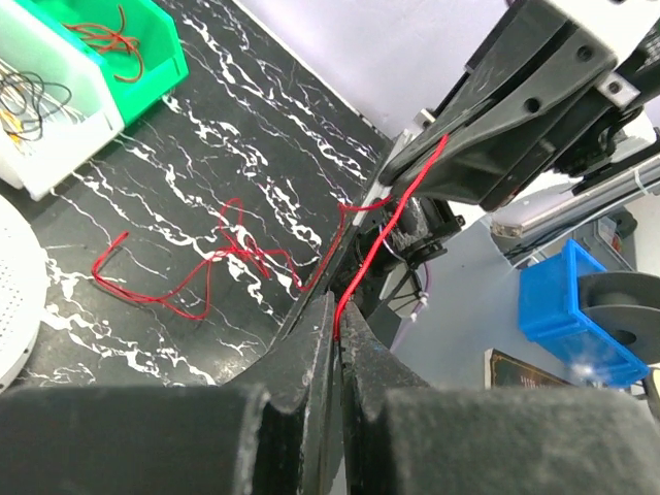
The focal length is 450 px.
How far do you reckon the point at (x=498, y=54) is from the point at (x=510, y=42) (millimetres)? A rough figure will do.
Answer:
8 mm
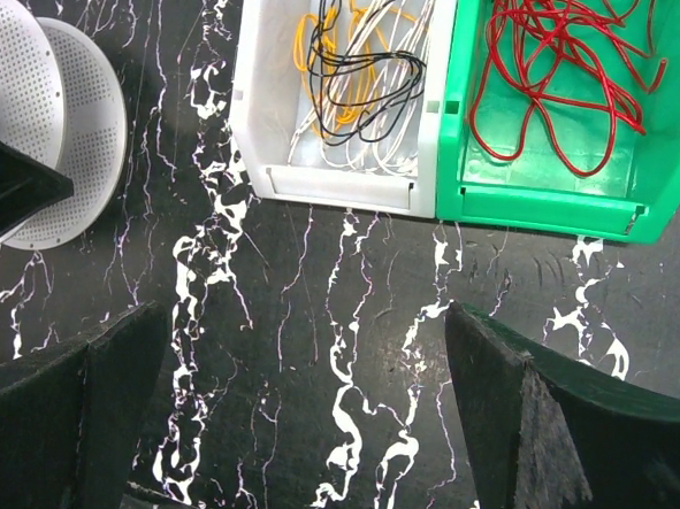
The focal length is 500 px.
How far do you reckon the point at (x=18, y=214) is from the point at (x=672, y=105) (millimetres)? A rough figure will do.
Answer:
373 mm
